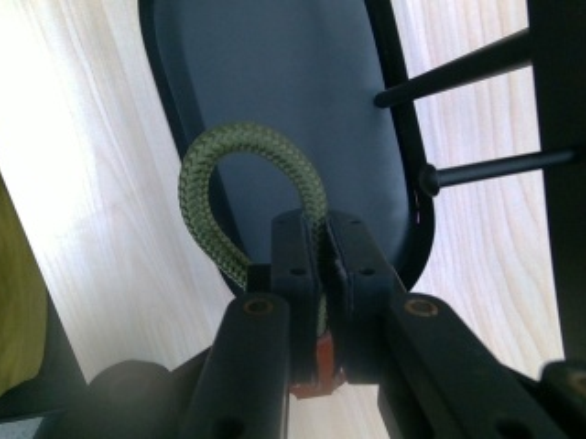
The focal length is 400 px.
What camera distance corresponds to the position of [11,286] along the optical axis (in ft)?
1.112

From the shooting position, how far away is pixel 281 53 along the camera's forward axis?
0.272m

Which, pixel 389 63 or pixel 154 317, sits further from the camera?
pixel 154 317

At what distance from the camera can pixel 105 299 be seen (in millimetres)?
300

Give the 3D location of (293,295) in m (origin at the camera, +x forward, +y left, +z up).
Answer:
(0.077, 0.000, -0.015)

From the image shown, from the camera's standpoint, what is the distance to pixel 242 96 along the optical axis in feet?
0.905

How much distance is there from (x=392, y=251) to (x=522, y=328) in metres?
0.135

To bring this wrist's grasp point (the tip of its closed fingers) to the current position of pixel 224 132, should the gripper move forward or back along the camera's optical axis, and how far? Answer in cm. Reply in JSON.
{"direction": "back", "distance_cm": 2.3}

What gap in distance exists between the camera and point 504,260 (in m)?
0.321

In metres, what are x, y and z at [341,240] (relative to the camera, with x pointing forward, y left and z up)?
(0.092, -0.011, -0.005)

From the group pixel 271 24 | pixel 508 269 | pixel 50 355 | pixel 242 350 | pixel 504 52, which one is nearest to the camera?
pixel 242 350

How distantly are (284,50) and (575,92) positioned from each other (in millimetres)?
202

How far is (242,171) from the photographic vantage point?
0.287m

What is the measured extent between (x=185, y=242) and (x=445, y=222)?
199 mm

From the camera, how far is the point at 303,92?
278mm

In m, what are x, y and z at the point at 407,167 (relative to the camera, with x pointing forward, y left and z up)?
(0.294, -0.083, 0.038)

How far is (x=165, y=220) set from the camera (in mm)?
291

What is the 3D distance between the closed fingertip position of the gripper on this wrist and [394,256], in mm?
209

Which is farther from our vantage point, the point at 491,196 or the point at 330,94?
the point at 491,196

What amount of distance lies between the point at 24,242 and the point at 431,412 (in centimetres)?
38.3

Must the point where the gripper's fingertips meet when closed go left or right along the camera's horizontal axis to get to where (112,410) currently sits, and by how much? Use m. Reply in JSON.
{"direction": "left", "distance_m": 0.029}

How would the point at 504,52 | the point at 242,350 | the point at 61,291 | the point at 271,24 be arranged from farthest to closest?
the point at 61,291 → the point at 271,24 → the point at 504,52 → the point at 242,350

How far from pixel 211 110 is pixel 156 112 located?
3.9cm

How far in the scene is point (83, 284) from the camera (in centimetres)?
29.6

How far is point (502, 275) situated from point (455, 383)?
307 millimetres

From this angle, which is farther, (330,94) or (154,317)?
(154,317)

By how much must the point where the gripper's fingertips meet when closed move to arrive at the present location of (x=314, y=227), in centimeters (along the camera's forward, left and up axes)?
(-0.6, -0.1, 0.4)
